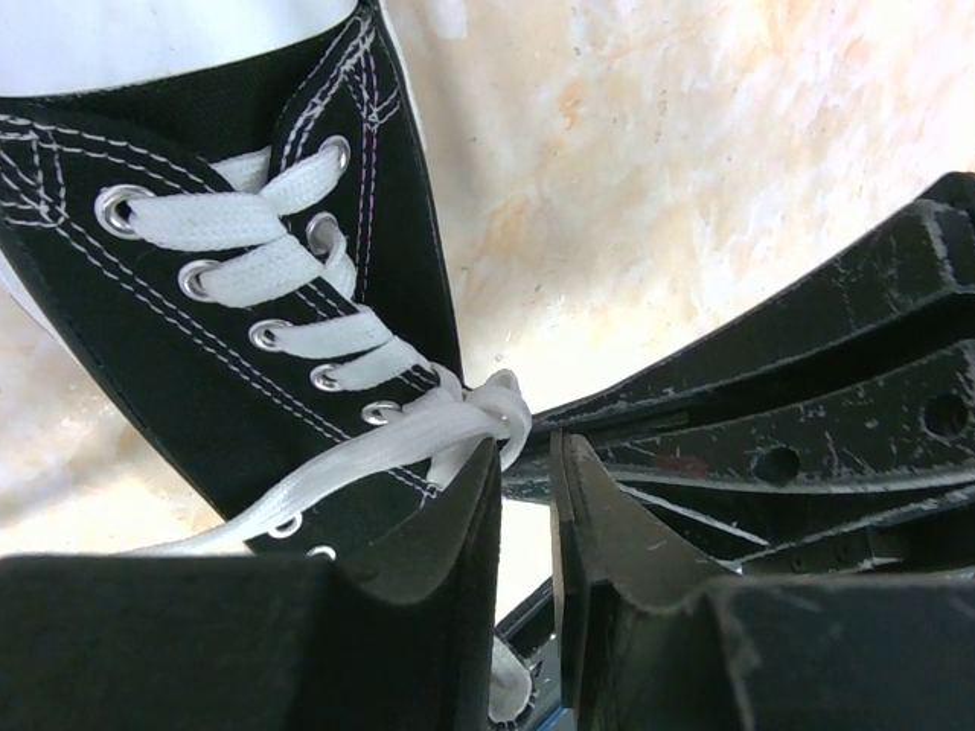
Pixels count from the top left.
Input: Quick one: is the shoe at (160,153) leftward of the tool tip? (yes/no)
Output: yes
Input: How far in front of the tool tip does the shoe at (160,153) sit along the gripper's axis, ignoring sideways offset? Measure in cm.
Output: 1.0
